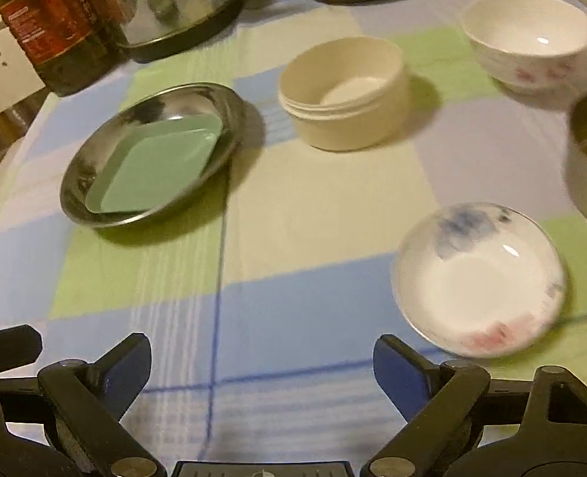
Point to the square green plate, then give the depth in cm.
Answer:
(155, 168), 44.8 centimeters
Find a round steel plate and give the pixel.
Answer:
(75, 188)
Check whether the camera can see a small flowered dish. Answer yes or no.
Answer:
yes
